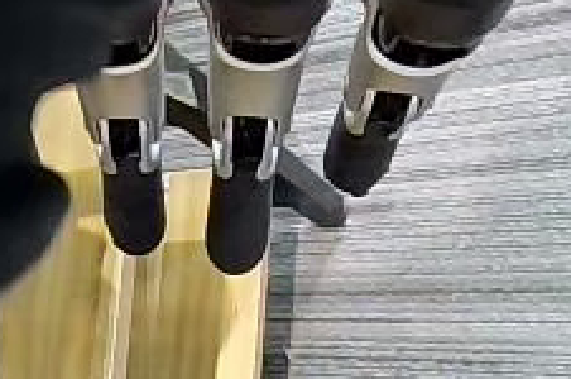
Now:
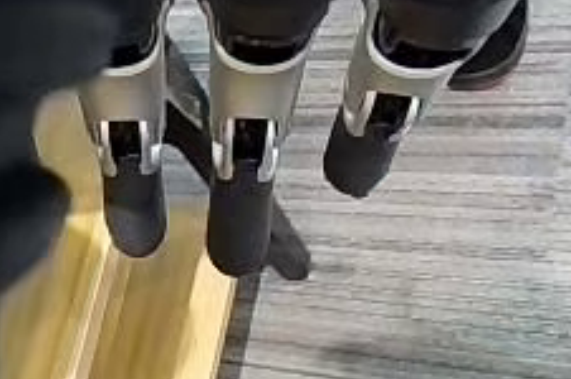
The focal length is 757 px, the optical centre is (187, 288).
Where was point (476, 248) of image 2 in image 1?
[517, 163]
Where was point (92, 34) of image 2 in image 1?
on the gripper
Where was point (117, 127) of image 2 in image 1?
on the gripper
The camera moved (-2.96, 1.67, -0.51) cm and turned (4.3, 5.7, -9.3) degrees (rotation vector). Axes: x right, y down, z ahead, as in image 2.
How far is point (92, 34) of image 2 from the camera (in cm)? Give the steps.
Same point in image 1: it moves with the camera, so can't triangulate
Depth ~ 6.0 cm
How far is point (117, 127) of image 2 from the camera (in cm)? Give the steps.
Same point in image 1: it moves with the camera, so can't triangulate
Depth ~ 13.7 cm
